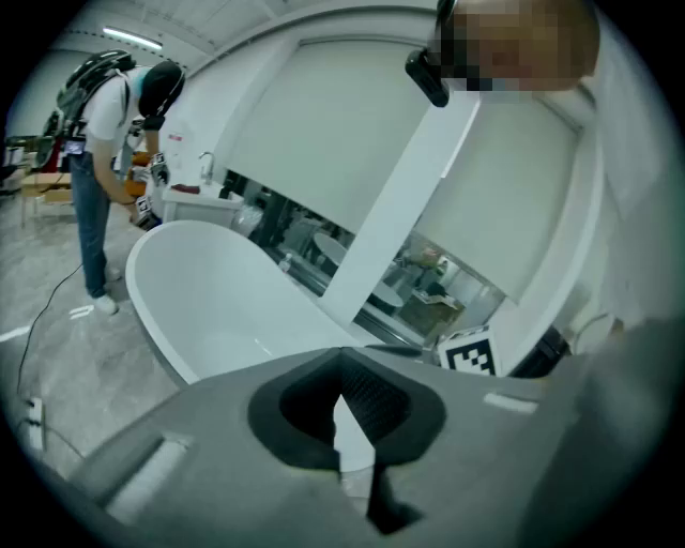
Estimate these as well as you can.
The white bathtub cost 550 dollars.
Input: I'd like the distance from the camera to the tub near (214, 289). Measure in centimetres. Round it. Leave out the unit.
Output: 74
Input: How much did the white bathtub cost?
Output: The white bathtub cost 550 dollars.
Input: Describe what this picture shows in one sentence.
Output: A fisheye view over a gripper shows a white bathtub in a bright room, with a person in a cap leaning over beside it, another person close by at the upper right, and pale blinds partly lowered over the windows.
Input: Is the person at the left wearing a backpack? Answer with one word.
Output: Yes
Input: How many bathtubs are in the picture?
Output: There is one bathtub.
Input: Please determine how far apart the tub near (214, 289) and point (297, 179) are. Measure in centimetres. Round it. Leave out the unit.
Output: 82
